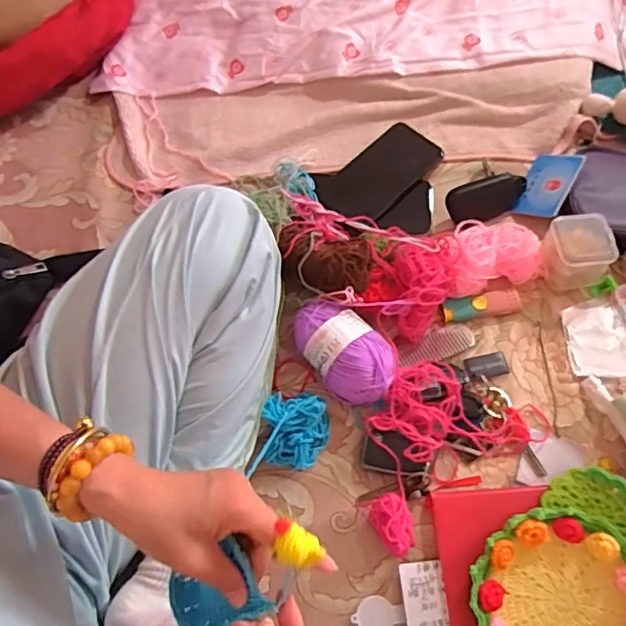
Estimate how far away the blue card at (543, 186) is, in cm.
60.6
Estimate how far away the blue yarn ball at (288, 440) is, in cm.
51.3
